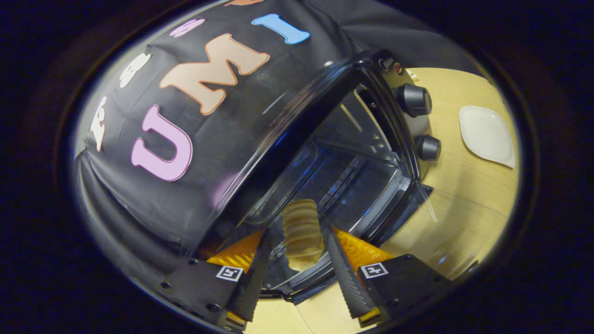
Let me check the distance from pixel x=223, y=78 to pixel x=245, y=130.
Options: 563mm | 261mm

261mm

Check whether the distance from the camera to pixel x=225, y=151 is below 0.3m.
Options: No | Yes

No

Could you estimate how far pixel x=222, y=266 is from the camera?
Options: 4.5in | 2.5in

2.5in

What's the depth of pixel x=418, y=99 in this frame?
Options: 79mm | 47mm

79mm

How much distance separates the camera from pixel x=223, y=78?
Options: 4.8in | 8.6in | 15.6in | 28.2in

15.6in

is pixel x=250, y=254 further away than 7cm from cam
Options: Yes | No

Yes

